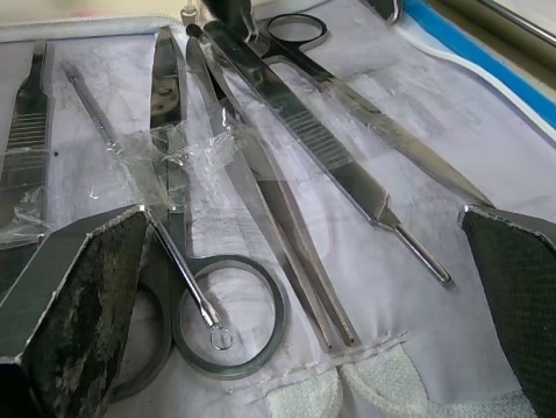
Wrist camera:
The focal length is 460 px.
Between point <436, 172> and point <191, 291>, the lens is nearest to point <191, 291>.
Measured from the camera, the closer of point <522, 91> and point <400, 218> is point <400, 218>.
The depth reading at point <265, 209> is eleven centimetres.
